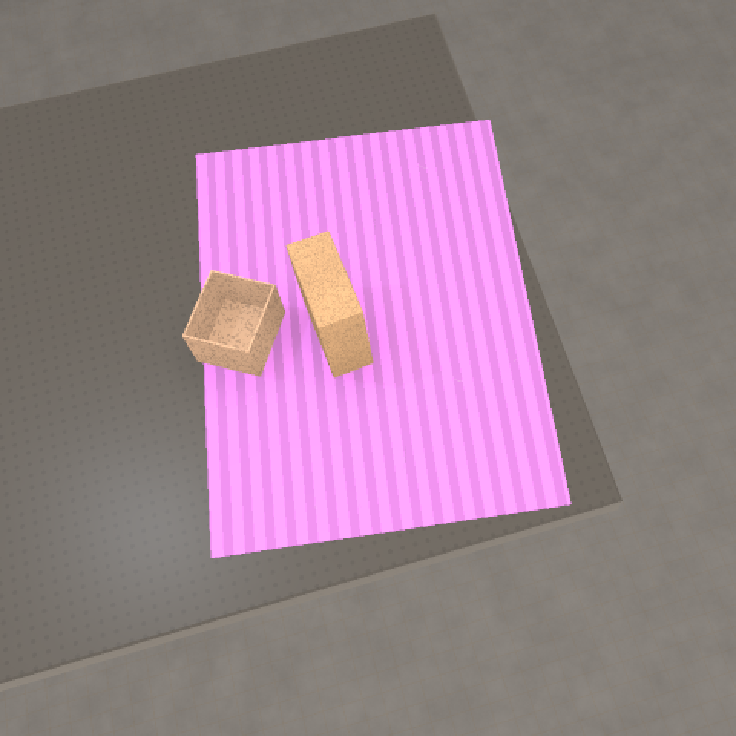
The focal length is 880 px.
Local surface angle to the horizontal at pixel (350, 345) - 90 degrees
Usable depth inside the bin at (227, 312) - 1.8 inches
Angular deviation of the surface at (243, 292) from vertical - 0 degrees
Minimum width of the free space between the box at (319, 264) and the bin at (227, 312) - 0.7 inches
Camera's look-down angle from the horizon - 65 degrees
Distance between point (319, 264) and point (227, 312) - 5.2 inches
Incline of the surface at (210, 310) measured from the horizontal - 89 degrees
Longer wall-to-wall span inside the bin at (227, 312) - 2.4 inches
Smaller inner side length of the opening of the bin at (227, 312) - 2.1 inches
